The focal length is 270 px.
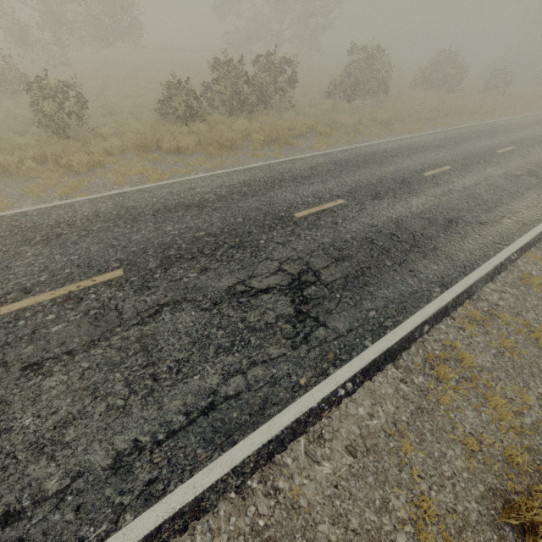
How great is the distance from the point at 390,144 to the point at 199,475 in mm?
13871

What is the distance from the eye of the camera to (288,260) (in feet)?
18.2

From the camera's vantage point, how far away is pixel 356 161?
1029 centimetres

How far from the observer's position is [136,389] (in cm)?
348

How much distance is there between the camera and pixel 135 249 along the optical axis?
5484 millimetres

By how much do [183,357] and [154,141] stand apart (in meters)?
9.81

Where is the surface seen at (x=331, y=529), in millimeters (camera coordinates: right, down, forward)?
(621, 2653, 2779)

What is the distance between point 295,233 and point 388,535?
199 inches

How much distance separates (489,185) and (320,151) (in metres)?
6.19

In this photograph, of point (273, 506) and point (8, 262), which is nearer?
point (273, 506)

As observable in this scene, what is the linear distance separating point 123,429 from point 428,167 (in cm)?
1187

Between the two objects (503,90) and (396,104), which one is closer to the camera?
(396,104)

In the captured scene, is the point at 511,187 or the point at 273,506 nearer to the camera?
the point at 273,506

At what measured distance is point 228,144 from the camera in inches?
430

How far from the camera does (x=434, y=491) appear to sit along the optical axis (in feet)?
10.1

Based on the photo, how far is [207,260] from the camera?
5371 mm

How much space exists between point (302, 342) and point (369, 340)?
1102 millimetres

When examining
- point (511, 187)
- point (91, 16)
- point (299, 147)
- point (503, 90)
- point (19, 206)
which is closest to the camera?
point (19, 206)

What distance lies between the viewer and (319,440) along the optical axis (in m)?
3.35

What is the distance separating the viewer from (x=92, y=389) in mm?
3422

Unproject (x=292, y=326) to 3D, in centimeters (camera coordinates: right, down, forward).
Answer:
(35, 90, 438)

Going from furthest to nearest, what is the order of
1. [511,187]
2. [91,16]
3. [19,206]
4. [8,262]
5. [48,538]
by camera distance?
[91,16] > [511,187] > [19,206] > [8,262] > [48,538]

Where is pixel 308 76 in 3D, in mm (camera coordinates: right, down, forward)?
(3794, -19566, 27281)
